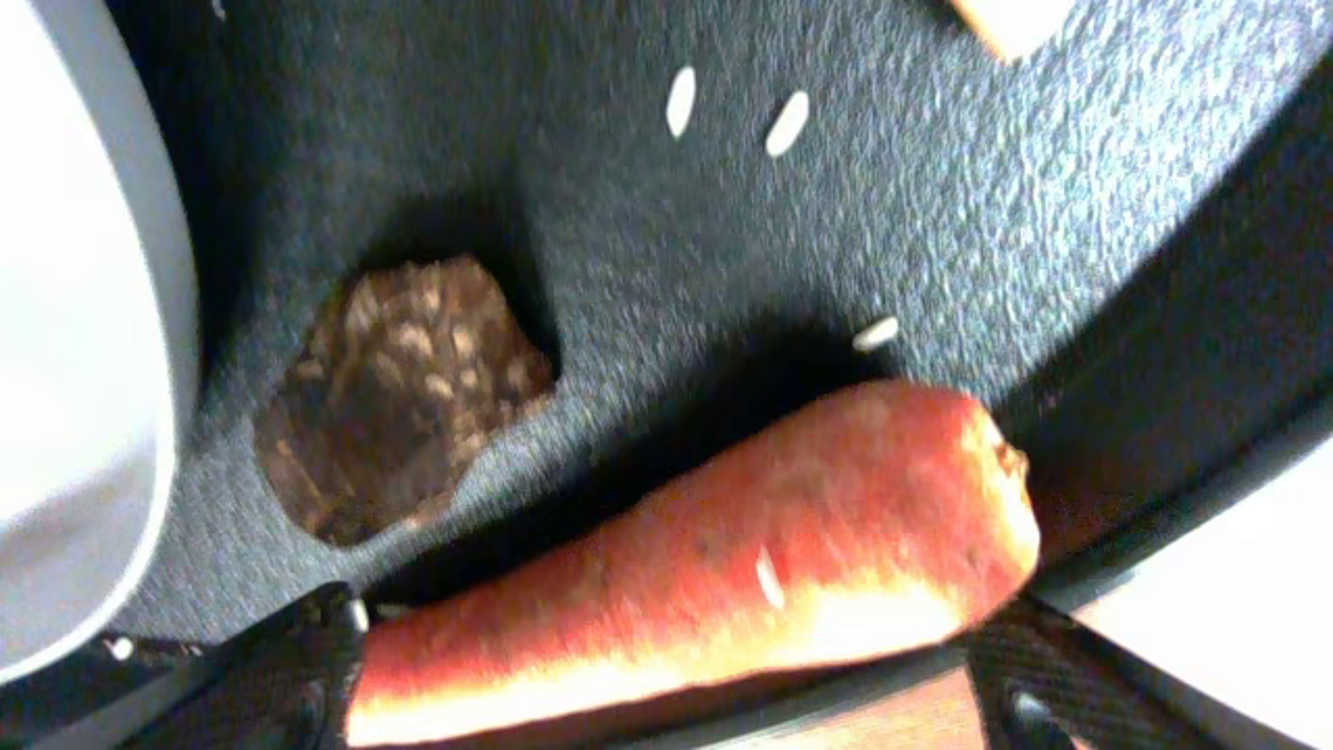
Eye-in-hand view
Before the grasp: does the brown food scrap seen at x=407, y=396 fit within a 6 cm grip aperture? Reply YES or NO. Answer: YES
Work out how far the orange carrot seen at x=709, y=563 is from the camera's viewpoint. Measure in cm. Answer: Roughly 8.3 cm from the viewpoint.
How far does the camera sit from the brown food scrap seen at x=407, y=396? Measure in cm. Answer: I'd say 7.8 cm.
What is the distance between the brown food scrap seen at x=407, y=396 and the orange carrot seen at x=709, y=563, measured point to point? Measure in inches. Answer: Approximately 1.6 in.
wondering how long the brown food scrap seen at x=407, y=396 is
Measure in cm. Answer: 3.9 cm or so.
